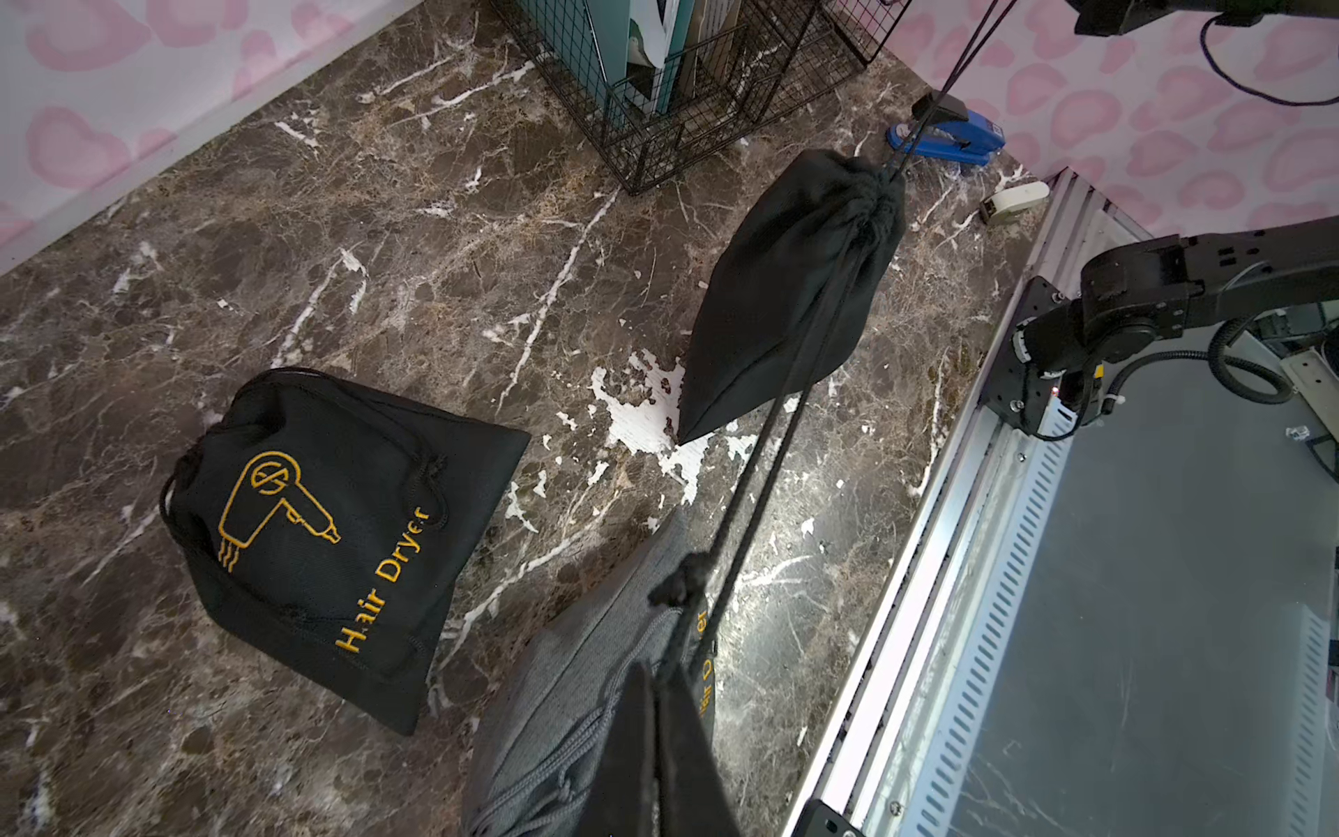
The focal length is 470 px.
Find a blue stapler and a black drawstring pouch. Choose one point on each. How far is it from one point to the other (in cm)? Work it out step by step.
Blue stapler: pixel (959, 137), depth ≈ 59.1 cm
Black drawstring pouch: pixel (332, 498), depth ≈ 28.5 cm
Difference across the image ≈ 69.4 cm
Depth difference = 59.1 - 28.5 = 30.6 cm
Distance = √(difference across the image² + depth difference²) = √(69.4² + 30.6²) = 75.8 cm
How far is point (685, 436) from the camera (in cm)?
40.5
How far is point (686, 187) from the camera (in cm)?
50.3
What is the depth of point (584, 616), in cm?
30.7
